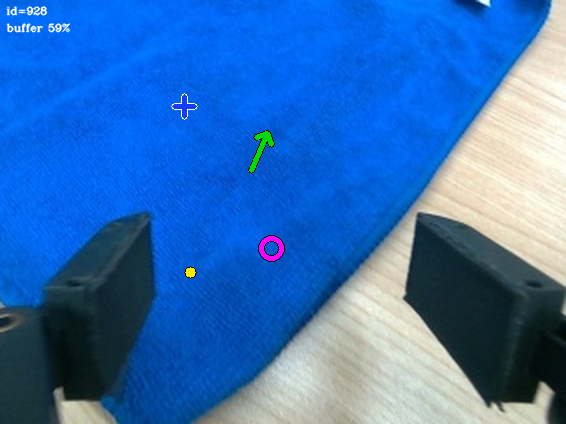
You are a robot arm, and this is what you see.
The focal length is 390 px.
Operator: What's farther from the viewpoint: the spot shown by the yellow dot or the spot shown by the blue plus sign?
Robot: The spot shown by the blue plus sign sits farther back.
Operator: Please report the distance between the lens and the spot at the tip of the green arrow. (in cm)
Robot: Its depth is about 16.5 centimeters.
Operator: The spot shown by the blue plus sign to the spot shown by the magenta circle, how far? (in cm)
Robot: It comes to 8.1 centimeters.
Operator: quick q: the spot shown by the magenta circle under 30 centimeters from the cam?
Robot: yes
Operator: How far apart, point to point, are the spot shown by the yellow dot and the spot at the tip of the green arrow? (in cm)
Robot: 7.4 centimeters
